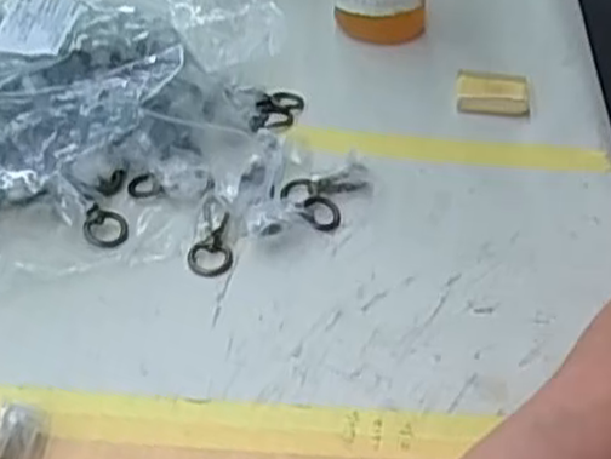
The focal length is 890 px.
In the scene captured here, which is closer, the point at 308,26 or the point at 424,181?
the point at 424,181

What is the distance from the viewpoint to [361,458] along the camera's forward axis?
0.372m

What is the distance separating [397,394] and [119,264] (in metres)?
0.157

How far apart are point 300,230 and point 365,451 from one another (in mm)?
133

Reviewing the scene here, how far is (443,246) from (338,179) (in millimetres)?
72

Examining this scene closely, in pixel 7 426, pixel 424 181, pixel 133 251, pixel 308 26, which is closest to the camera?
pixel 7 426

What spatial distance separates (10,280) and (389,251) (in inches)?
7.54

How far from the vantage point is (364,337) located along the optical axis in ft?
1.392

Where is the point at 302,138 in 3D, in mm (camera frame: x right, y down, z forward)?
(-2, -55, 531)

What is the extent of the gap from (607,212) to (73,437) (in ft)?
1.008

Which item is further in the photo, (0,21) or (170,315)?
(0,21)

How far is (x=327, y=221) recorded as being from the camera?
19.04 inches

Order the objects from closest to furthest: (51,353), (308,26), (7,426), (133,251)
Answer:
1. (7,426)
2. (51,353)
3. (133,251)
4. (308,26)

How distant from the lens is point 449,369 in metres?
0.408

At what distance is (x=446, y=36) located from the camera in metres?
0.688

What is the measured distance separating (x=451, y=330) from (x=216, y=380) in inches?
4.51

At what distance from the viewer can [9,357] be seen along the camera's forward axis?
40.9cm

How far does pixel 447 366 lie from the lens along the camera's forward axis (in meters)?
0.409

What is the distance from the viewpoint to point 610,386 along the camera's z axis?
31.0 centimetres

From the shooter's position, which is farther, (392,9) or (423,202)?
(392,9)

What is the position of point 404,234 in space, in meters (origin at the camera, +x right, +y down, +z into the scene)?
(0.053, 0.003, 0.474)

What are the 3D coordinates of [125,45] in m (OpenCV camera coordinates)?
(-0.107, -0.110, 0.528)

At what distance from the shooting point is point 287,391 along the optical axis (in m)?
0.398
